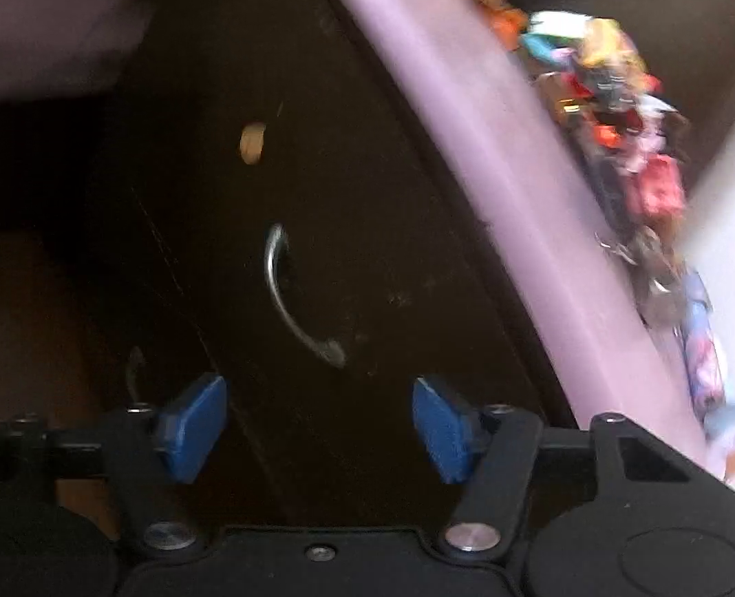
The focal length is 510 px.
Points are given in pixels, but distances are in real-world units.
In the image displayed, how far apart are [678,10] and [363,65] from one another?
42.1 centimetres

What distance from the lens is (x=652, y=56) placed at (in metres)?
0.418

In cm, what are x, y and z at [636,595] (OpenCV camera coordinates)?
(3.1, 3.3, 4.5)

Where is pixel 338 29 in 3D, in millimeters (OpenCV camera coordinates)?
(-10, -109, 188)

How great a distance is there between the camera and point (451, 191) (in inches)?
7.16

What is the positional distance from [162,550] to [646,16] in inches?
22.23

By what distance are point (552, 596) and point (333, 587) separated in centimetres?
2.4

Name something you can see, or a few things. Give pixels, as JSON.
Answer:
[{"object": "handle", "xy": [277, 287]}]

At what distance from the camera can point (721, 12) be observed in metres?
0.358

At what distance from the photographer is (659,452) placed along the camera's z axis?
0.256 ft

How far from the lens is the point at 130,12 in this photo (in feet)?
0.812

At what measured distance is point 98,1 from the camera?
0.749 ft

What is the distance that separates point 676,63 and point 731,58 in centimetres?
6.2

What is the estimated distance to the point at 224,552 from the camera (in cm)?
5.4

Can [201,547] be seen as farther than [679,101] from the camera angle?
No

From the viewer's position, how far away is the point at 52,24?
0.216 metres

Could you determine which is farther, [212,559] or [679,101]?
[679,101]
